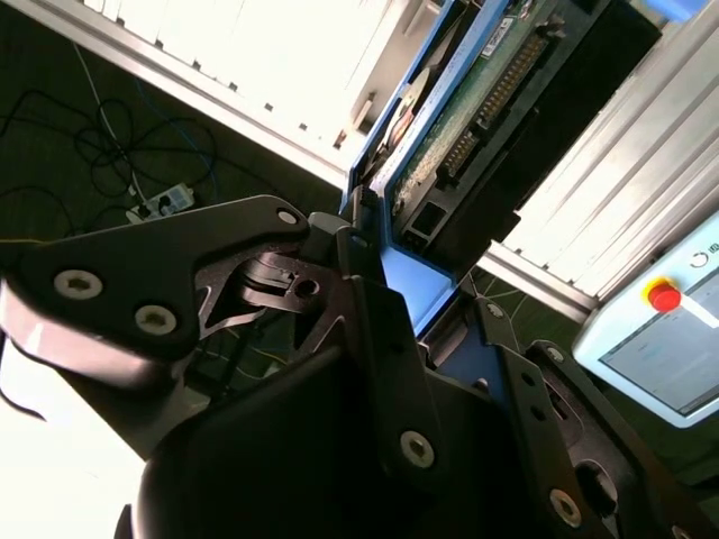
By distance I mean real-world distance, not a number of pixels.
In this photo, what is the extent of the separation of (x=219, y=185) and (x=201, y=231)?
1.359 m

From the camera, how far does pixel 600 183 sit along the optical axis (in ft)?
1.534

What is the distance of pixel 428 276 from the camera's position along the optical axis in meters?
0.134

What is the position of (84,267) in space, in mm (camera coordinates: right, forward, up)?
(-44, 71, 0)

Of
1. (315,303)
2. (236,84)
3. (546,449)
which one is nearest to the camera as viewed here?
(546,449)

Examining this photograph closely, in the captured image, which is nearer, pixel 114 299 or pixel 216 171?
pixel 114 299

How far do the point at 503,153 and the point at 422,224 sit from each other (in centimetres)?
3.0

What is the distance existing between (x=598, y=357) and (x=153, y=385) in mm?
572

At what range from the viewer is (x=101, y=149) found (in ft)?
4.348

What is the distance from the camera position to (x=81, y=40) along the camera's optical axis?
1.406ft

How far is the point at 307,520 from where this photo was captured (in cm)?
5.8

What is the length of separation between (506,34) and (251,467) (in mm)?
125

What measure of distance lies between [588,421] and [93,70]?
1486 millimetres

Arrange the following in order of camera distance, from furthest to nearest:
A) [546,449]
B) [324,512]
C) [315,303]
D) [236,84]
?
1. [236,84]
2. [315,303]
3. [546,449]
4. [324,512]

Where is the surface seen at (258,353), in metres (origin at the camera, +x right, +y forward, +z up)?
(-0.358, 1.601, -0.309)

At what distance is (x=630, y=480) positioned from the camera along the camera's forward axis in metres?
0.094

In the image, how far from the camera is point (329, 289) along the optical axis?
0.115 m

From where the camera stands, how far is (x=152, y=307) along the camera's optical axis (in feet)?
0.235

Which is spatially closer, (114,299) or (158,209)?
(114,299)

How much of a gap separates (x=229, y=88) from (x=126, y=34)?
4.19 inches

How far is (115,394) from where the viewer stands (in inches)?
2.66

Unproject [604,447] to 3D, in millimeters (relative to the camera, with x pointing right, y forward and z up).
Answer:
(57, 101, -41)

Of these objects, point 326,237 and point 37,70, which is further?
point 37,70
